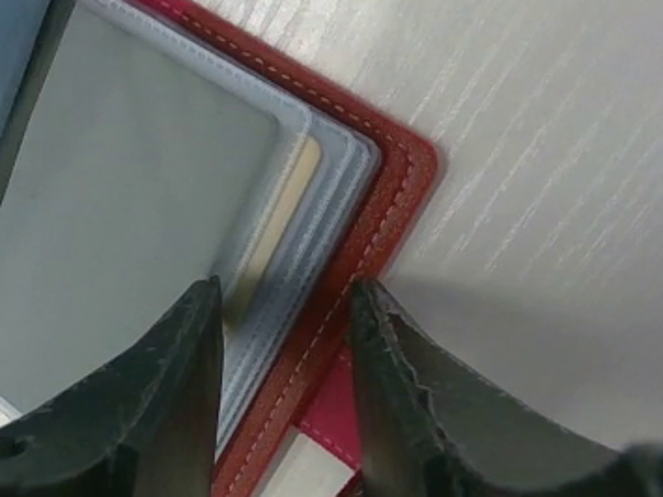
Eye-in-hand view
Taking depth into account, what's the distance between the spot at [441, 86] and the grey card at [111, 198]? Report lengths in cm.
6.7 cm
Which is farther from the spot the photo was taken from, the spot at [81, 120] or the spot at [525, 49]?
the spot at [81, 120]
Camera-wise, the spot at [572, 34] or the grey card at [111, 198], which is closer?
the spot at [572, 34]
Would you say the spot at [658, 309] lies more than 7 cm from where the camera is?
yep
